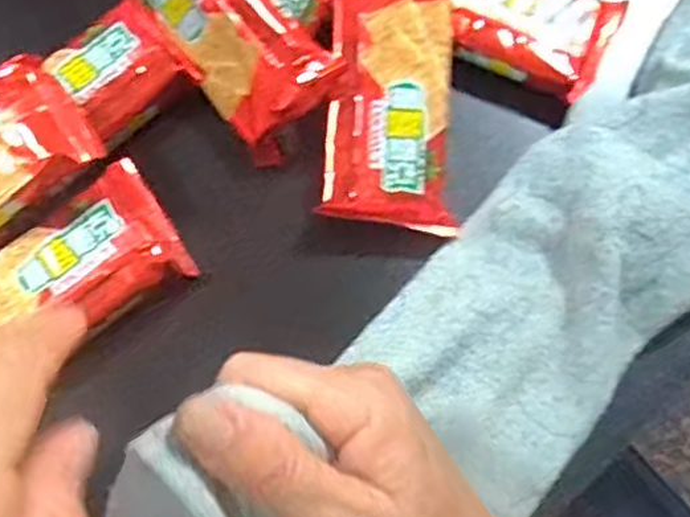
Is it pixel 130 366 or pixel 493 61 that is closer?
pixel 130 366

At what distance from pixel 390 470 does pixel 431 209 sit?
12.9 centimetres

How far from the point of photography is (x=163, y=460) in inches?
8.48

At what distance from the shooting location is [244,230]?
0.34m

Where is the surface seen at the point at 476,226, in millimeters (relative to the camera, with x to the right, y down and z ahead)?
(55, -13, 331)

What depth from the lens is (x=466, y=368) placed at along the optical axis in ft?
1.02

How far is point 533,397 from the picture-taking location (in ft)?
1.03

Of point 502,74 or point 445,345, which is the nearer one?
point 445,345

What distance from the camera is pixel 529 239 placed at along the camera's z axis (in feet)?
1.06

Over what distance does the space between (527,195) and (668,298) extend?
0.223 feet

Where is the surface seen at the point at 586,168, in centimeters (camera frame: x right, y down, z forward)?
(9.7, -3.6, 31.8)

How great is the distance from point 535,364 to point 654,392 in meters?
0.83

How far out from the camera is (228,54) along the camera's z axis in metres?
0.34

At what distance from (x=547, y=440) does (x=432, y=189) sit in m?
0.11

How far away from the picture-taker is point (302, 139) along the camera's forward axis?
348 millimetres

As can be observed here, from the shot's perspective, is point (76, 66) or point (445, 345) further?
point (76, 66)

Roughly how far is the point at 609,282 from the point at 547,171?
5.2cm

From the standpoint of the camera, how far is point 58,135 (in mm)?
305

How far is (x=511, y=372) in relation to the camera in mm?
314

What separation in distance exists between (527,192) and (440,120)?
0.155 ft

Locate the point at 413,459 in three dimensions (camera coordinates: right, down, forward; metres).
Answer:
(0.021, 0.060, 0.236)
